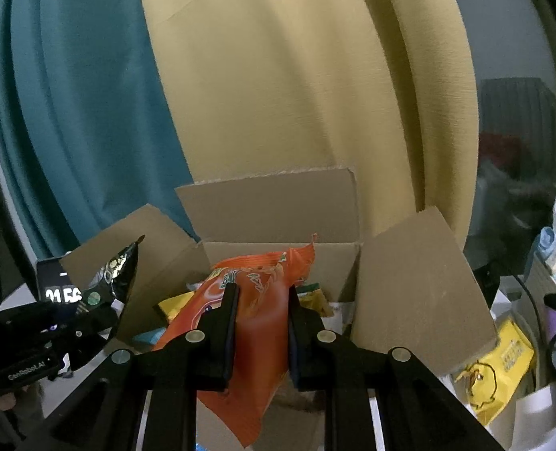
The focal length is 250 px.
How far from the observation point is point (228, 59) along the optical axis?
0.226 m

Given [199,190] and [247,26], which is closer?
[247,26]

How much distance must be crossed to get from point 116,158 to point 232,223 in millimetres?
218

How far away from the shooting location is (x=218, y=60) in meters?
0.230

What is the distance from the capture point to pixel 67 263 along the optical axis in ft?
0.780

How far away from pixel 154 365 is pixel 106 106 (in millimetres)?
394

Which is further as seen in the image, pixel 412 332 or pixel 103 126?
pixel 103 126

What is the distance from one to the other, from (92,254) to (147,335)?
0.141 m

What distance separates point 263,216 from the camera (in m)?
0.342

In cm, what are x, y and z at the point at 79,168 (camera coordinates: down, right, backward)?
(-9.1, -31.0, -28.8)

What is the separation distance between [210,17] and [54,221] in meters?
0.560

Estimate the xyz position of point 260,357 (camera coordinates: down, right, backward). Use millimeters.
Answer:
(51, -6, -85)

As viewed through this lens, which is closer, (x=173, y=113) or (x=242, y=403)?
(x=242, y=403)

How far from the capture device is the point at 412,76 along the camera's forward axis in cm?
20.1

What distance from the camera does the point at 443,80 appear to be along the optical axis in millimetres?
155

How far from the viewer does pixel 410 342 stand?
142mm

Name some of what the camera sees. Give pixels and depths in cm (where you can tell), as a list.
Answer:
- yellow duck-printed bag [491,371]
- orange snack bag [259,323]: 9.4 cm
- open cardboard box [270,210]: 33.2 cm
- black pouch [118,274]: 17.1 cm

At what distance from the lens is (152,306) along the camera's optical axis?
0.305 meters
